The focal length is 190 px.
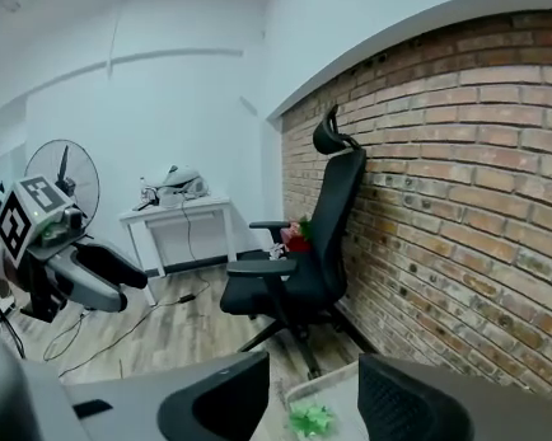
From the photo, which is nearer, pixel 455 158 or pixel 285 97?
pixel 455 158

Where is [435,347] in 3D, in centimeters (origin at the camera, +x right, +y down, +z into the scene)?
(56.9, 44.6, 45.1)

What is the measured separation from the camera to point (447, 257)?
1.480ft

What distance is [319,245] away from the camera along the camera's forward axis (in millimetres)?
791

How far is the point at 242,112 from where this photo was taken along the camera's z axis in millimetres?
1833

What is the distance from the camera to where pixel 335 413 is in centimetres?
34.3

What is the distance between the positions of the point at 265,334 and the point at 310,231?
0.63 m

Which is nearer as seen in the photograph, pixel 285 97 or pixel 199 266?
pixel 285 97

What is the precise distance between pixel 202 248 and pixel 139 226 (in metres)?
0.69

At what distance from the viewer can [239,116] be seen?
183.4 cm

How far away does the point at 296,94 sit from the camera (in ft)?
3.92

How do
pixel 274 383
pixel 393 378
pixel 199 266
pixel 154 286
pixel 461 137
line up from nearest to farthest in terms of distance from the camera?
pixel 393 378
pixel 461 137
pixel 274 383
pixel 154 286
pixel 199 266

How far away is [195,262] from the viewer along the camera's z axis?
2.05m

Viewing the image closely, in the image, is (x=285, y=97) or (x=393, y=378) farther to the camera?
(x=285, y=97)

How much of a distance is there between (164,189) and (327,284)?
4.299 feet

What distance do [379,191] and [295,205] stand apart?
96.5 centimetres

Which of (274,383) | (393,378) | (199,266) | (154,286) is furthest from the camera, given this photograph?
(199,266)

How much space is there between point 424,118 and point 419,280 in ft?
1.87

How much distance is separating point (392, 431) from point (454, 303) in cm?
62.8

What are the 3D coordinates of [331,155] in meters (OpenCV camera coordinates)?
(0.301, -0.376, 1.069)

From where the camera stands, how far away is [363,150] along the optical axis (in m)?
0.59

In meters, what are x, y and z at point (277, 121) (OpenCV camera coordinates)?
(-0.004, -0.968, 1.865)

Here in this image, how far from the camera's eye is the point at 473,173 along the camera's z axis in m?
0.37
